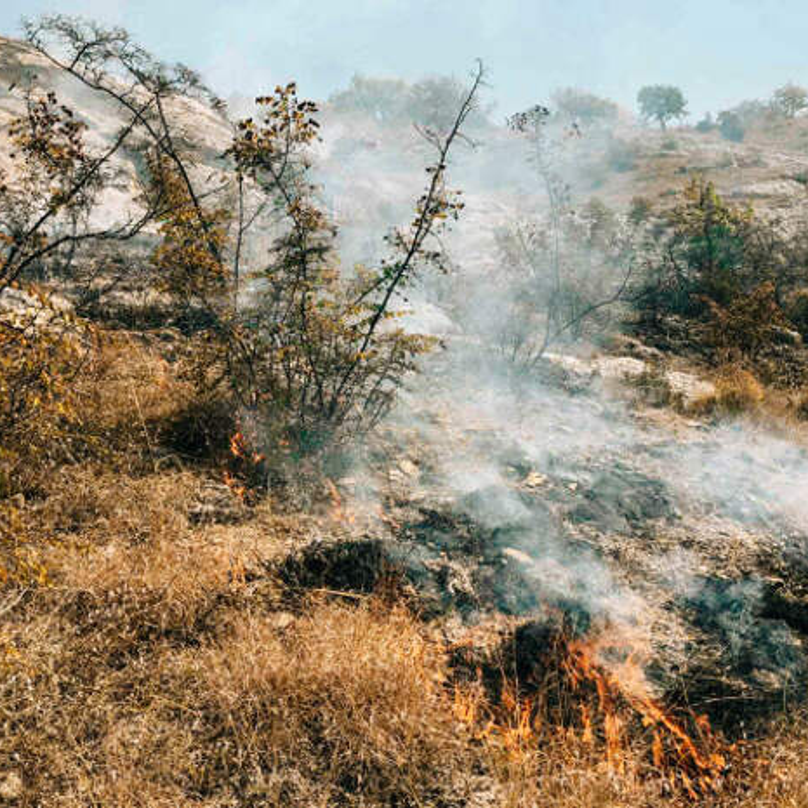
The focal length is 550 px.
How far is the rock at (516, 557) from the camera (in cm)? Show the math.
Endpoints: (500, 550), (532, 561)
Physical span: about 18.7 cm
Span in the image = sqrt((532 - 500)^2 + (561 - 550)^2) = 34 px
Distance from the camera = focal length * physical span / span in the image = 550 * 18.7 / 34 = 302.5 cm
